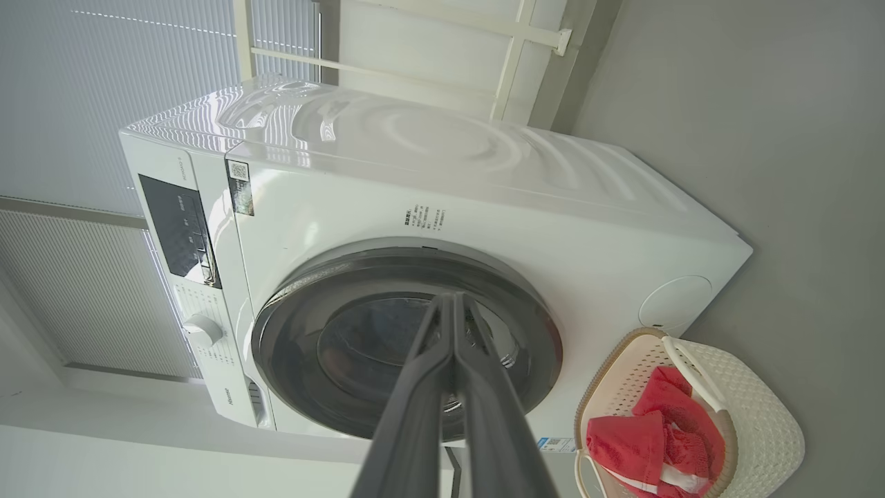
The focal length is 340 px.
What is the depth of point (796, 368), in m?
0.427
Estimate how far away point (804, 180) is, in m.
0.447
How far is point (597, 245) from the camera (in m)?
0.421
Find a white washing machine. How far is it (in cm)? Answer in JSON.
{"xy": [342, 201], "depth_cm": 40.8}
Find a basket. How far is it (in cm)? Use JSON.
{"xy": [754, 420], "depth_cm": 36.9}
